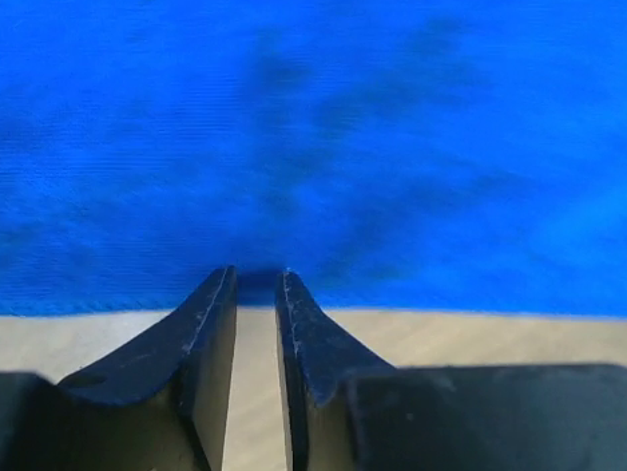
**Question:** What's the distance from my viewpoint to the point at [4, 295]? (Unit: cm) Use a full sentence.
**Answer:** The distance from the camera to the point at [4, 295] is 14.9 centimetres.

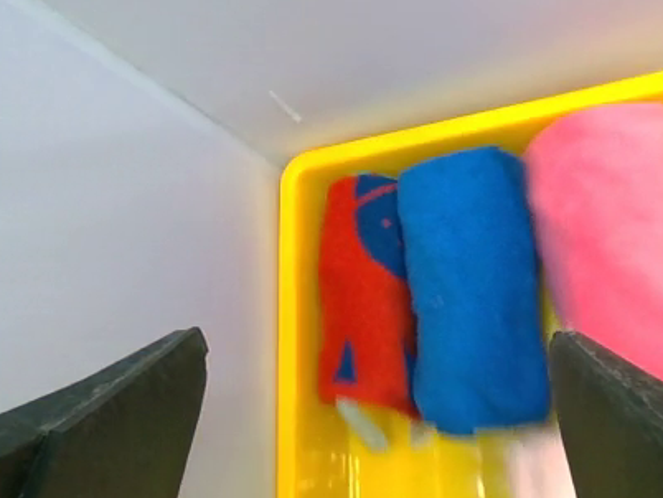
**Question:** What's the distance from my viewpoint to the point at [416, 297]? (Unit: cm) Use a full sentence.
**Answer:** The distance from the camera to the point at [416, 297] is 34.8 centimetres.

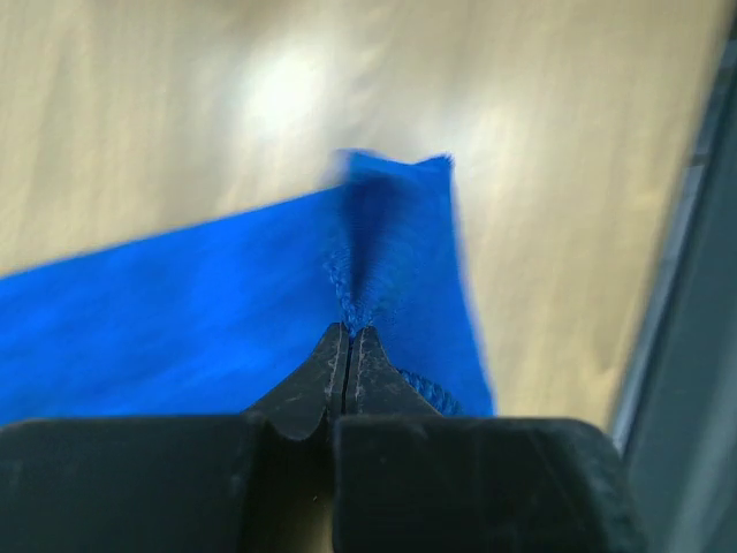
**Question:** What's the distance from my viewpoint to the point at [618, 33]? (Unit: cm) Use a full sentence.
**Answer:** The distance from the camera to the point at [618, 33] is 23.5 centimetres.

